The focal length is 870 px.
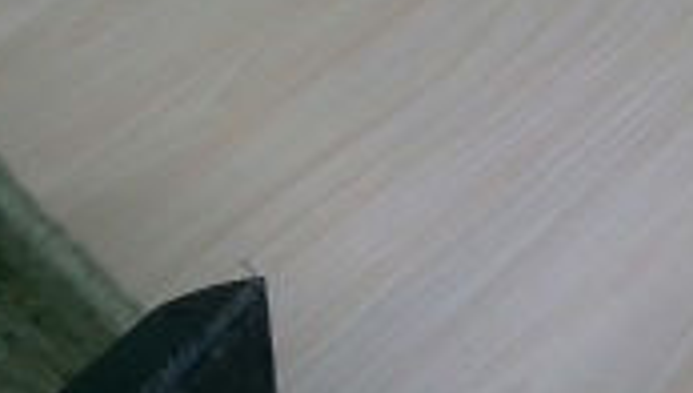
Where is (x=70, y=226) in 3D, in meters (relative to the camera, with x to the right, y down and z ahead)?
(-0.091, 0.011, 0.324)

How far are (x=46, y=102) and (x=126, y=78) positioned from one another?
0.03 metres

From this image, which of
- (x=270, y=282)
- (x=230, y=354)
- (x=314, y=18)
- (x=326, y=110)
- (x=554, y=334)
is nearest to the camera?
(x=230, y=354)

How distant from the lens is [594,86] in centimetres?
32.6

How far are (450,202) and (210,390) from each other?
0.23 m

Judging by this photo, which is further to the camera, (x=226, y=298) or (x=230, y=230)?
(x=230, y=230)

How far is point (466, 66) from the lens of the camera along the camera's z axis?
0.34 meters

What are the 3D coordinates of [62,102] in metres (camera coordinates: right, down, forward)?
(-0.103, -0.034, 0.360)

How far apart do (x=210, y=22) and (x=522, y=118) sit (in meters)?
0.14

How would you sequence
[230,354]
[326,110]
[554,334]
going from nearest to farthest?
[230,354] → [554,334] → [326,110]

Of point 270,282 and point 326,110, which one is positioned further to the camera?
point 326,110

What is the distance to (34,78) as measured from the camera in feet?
1.21

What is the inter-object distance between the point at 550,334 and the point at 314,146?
0.374 ft

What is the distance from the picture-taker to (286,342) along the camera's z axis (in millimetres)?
282

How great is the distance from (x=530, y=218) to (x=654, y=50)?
9.6 cm

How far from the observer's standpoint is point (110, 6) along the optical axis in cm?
39.0

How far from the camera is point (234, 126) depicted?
340 millimetres

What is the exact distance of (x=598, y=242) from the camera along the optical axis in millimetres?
284

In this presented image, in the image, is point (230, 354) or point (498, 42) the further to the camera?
point (498, 42)

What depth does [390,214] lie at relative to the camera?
0.30 m

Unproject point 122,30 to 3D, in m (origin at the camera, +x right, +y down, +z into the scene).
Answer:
(-0.086, -0.065, 0.380)

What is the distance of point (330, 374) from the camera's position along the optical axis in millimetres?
273

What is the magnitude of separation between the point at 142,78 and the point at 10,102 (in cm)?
4.8
